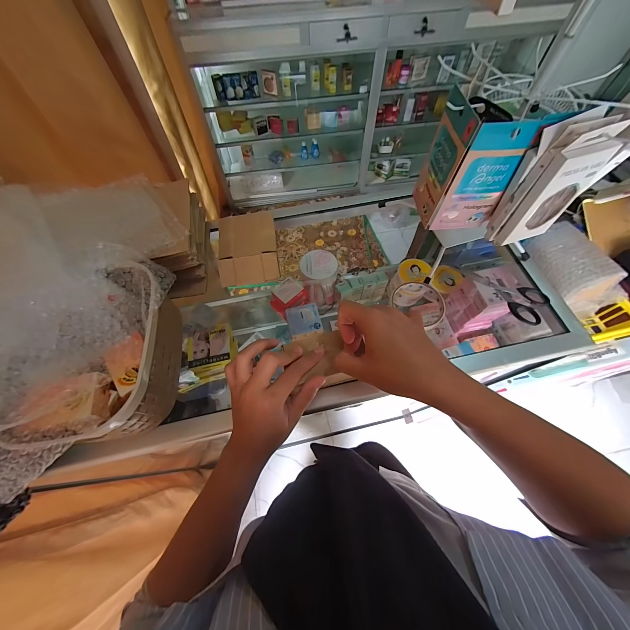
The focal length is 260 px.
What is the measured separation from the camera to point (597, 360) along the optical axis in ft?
2.067

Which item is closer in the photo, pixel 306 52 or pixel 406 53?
pixel 306 52

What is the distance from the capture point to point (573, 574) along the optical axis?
17.9cm

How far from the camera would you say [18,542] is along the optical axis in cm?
42.9

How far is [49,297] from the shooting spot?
0.305 metres

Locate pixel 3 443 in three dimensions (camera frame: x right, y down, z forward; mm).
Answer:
(-299, 123, 254)

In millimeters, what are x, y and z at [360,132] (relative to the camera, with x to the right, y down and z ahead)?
(296, -1176, 1704)

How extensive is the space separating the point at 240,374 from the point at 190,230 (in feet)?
0.824

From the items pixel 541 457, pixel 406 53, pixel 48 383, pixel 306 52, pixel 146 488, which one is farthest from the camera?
pixel 406 53

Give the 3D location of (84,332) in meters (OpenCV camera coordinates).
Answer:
(-0.280, 0.022, 0.321)

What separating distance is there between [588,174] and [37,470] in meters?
0.645

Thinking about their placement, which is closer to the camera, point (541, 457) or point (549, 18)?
point (541, 457)

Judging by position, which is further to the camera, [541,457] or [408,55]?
[408,55]

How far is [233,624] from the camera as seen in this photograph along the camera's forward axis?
0.572ft

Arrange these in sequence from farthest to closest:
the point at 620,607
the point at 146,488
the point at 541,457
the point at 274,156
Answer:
the point at 274,156 → the point at 146,488 → the point at 541,457 → the point at 620,607

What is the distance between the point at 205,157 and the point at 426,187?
133.4cm

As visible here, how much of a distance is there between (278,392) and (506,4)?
189.9 cm

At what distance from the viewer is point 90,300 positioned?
12.98 inches

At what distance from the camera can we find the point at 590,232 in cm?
75.1

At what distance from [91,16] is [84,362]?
0.710 m

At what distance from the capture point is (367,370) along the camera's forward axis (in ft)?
0.851

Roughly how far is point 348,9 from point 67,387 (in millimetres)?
1672

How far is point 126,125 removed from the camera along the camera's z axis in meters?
0.593
